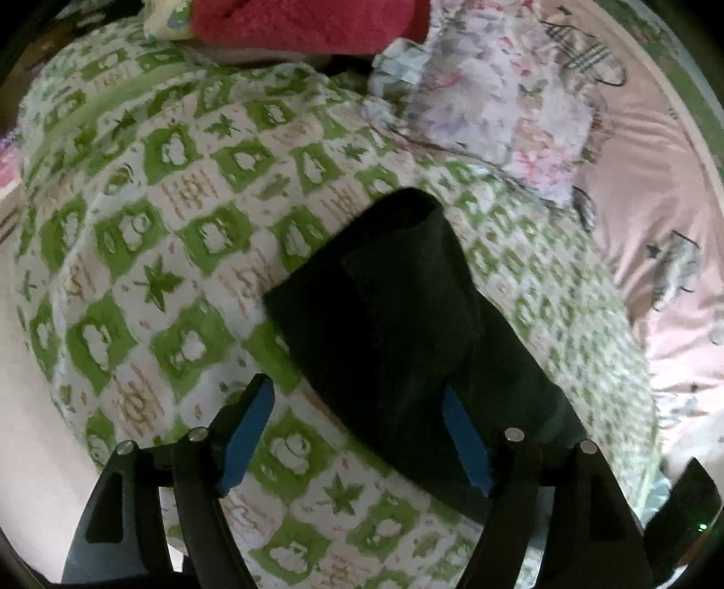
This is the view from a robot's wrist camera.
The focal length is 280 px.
In this image, is the bedspread at (182, 253) over 200 millimeters away from the camera? Write 1 for yes and 0 for no.
0
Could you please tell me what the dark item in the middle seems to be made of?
Soft fabric
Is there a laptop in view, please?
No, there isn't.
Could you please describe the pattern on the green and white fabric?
It has a checkered pattern of green diamond-like patches with pale figures, along with leaf or star shapes and some lettering.
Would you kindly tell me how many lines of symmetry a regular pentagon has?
A regular pentagon has five lines of symmetry.
i need the depth for the pink-flowered pillow at (494, 104)
The distance between the lens and the pink-flowered pillow at (494, 104) is 233 millimeters.
